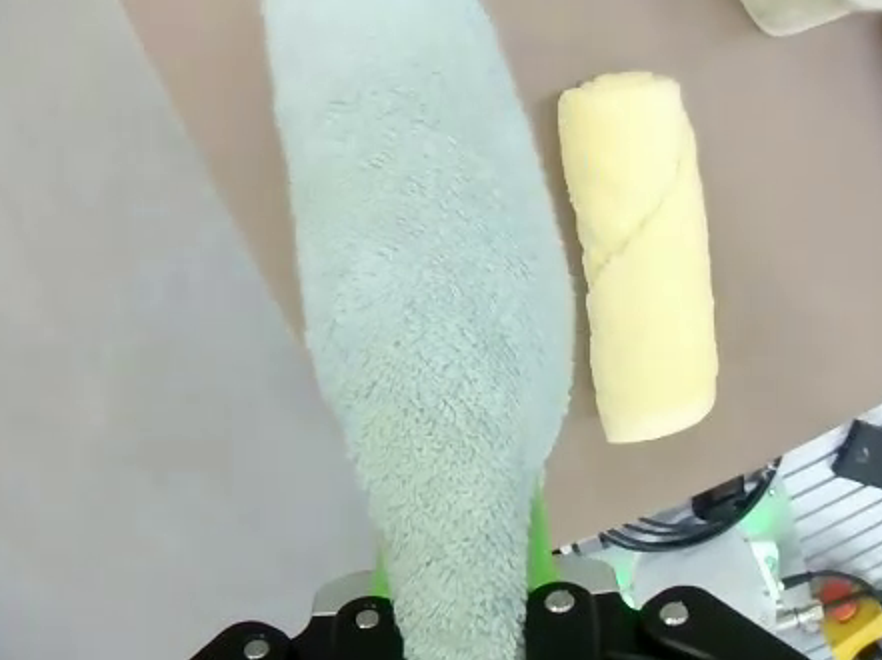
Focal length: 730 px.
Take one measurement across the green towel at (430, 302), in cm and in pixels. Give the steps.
True size ≈ 5.6 cm
Edge pixels: (307, 334), (566, 268)
Apparent size = √((566 - 307)² + (334 - 268)²) = 267 px
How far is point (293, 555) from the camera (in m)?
1.638
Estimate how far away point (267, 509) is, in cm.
160.8
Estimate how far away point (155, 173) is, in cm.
140.7
